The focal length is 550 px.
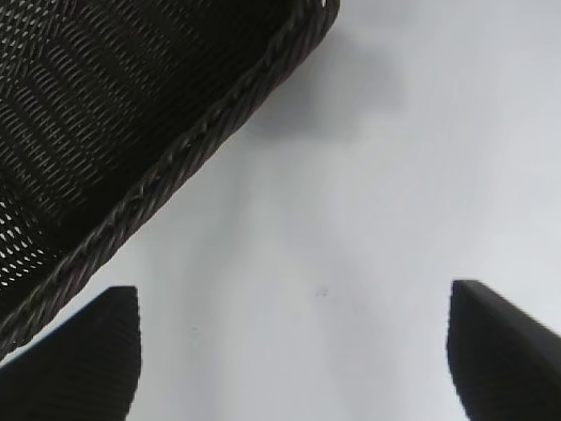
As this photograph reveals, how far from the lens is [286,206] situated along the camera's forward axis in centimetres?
33.3

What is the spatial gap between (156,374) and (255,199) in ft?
0.425

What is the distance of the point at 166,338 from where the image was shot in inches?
13.96

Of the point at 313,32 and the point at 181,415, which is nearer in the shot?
the point at 313,32

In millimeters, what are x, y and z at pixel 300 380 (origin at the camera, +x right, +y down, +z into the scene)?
(12, 102, 334)

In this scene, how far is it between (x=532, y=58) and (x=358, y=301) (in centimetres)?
16.7

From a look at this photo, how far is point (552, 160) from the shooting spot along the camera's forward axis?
29.7 cm

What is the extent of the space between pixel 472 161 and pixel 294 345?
15.0cm

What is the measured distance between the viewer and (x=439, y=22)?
0.308 m

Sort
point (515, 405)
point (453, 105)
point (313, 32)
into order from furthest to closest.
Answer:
point (453, 105), point (313, 32), point (515, 405)

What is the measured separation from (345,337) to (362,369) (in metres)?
0.020

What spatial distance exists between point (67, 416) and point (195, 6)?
0.300m

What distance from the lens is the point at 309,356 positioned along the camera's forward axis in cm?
33.2

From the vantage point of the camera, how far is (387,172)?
12.51 inches

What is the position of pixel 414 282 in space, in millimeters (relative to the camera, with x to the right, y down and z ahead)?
(76, 41, 316)

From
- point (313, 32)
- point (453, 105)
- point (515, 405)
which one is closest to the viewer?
point (515, 405)

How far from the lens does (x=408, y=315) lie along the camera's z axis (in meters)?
0.318

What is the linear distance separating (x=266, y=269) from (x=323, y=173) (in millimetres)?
68

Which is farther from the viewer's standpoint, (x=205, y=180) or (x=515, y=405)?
(x=205, y=180)

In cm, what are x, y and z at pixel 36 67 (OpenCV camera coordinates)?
(-16.1, -9.4, 36.1)

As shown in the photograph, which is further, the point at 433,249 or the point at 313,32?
the point at 433,249

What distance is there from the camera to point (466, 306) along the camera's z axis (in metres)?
0.111

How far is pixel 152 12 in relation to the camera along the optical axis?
13.70 inches
